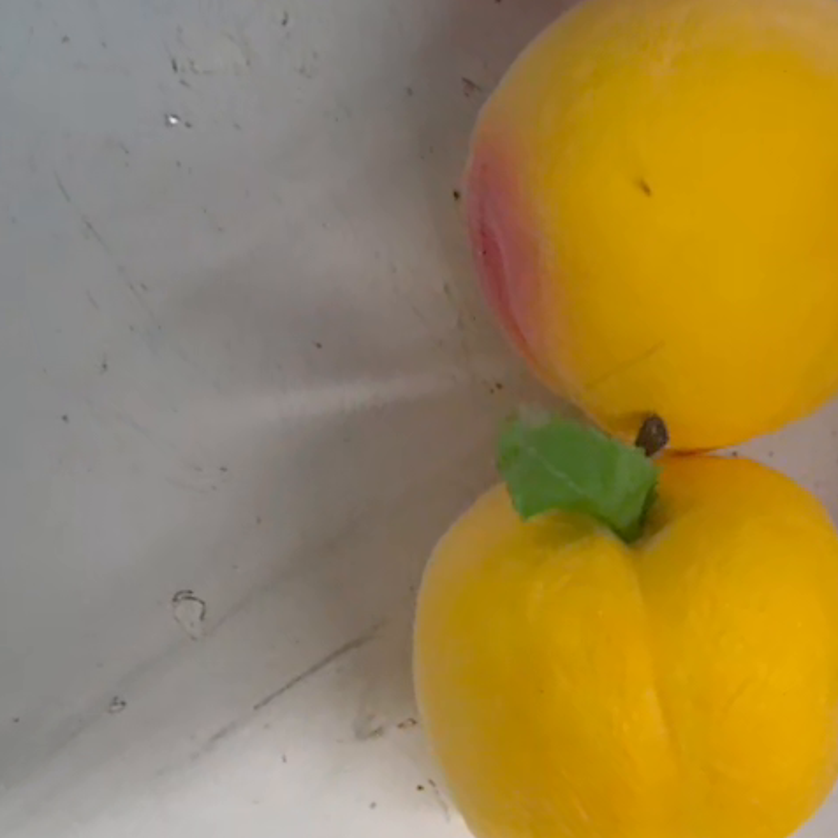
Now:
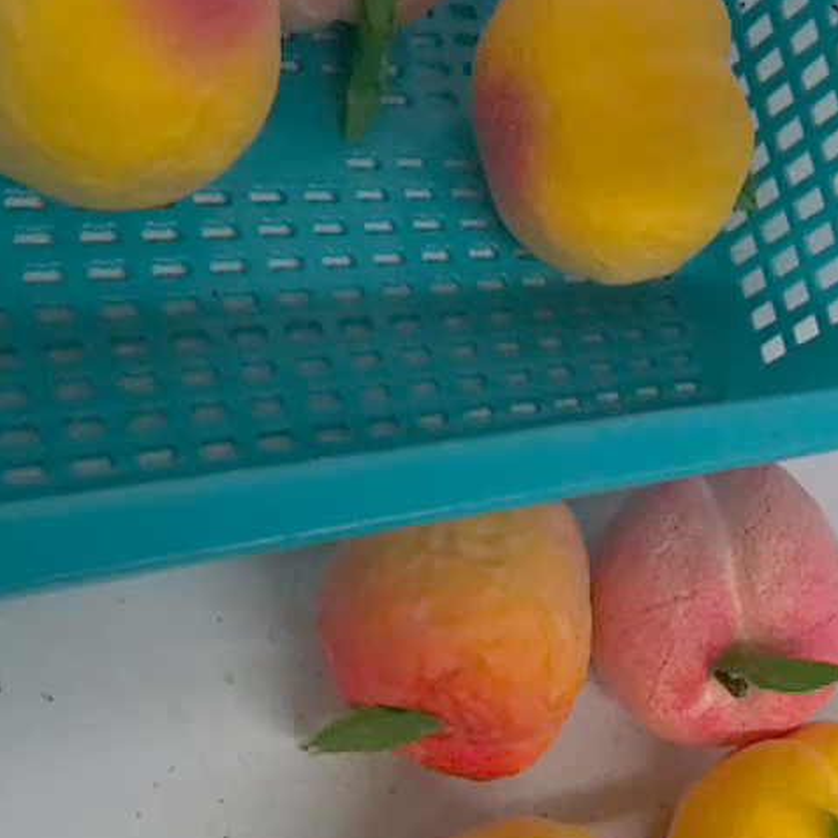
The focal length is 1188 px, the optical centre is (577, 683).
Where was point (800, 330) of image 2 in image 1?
out of view
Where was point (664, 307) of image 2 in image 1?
out of view
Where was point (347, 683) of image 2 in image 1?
out of view
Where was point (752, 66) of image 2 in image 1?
out of view
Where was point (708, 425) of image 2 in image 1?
out of view
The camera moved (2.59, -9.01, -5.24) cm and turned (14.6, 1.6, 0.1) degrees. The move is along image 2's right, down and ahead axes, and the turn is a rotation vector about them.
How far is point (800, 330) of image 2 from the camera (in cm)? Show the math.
In image 1: out of view, so can't triangulate
Depth ~ 36.8 cm
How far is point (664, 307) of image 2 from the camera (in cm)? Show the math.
In image 1: out of view, so can't triangulate
Depth ~ 38.1 cm
